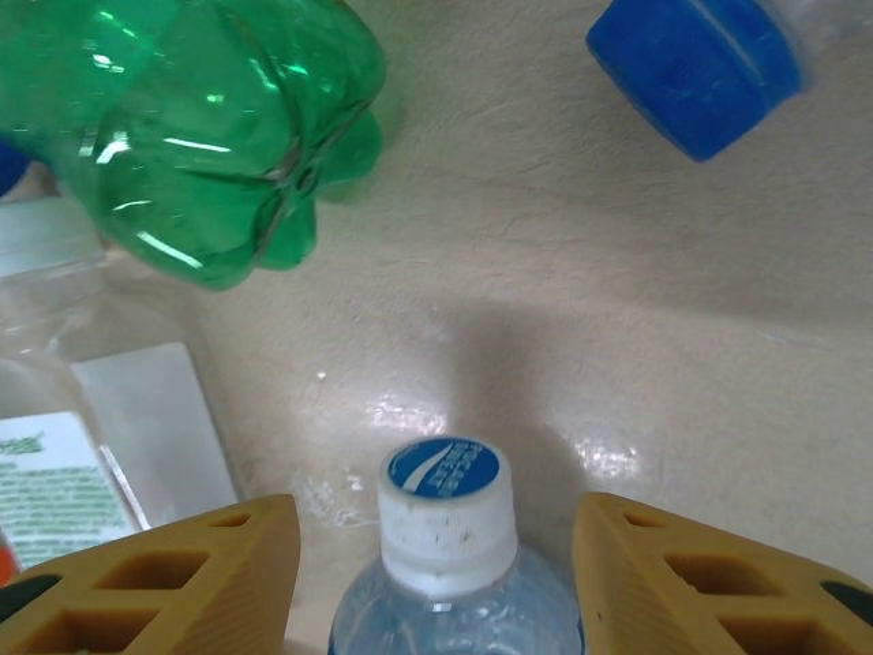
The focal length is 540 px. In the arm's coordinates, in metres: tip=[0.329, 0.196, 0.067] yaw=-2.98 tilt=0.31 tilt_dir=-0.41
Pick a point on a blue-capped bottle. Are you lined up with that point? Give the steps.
Blue-capped bottle: at (453, 587)
Where the gripper would land: (468, 447)
Error right in the image ≈ 0.000 m
Error up in the image ≈ -0.023 m
Image right, in the arm's axes = (cos(yaw), sin(yaw)) = (cos(-2.98), sin(-2.98)) = (-0.987, -0.161)
Image up, in the arm's axes = (-sin(yaw), cos(yaw)) = (0.161, -0.987)
Move = error right × image right + error up × image up = 0.000 × (-0.987, -0.161) + (-0.023) × (0.161, -0.987) = (-0.004, 0.023) m
Target = tip + move = (0.329, 0.196) + (-0.004, 0.023) = (0.325, 0.219) m
Distance to move = √((-0.004)² + 0.023²) = 0.023 m
Lined up (within 0.02 m)? 0.023 ≥ 0.02, so no
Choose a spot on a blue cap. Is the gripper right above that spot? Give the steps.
Blue cap: at (704, 67)
Where the gripper would land: (468, 447)
Error right in the image ≈ 0.036 m
Error up in the image ≈ 0.073 m
Image right, in the arm's axes = (cos(yaw), sin(yaw)) = (cos(-2.98), sin(-2.98)) = (-0.987, -0.161)
Image up, in the arm's axes = (-sin(yaw), cos(yaw)) = (0.161, -0.987)
Move = error right × image right + error up × image up = 0.036 × (-0.987, -0.161) + 0.073 × (0.161, -0.987) = (-0.024, -0.078) m
Target = tip + move = (0.329, 0.196) + (-0.024, -0.078) = (0.305, 0.118) m
Distance to move = √((-0.024)² + (-0.078)²) = 0.082 m
Lined up (within 0.02 m)? 0.082 ≥ 0.02, so no
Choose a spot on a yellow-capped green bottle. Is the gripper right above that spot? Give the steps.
Yellow-capped green bottle: at (195, 119)
Where the gripper would land: (468, 447)
Error right in the image ≈ -0.041 m
Error up in the image ≈ 0.067 m
Image right, in the arm's axes = (cos(yaw), sin(yaw)) = (cos(-2.98), sin(-2.98)) = (-0.987, -0.161)
Image up, in the arm's axes = (-sin(yaw), cos(yaw)) = (0.161, -0.987)
Move = error right × image right + error up × image up = -0.041 × (-0.987, -0.161) + 0.067 × (0.161, -0.987) = (0.051, -0.060) m
Target = tip + move = (0.329, 0.196) + (0.051, -0.060) = (0.380, 0.136) m
Distance to move = √(0.051² + (-0.060)²) = 0.079 m
Lined up (within 0.02 m)? 0.079 ≥ 0.02, so no
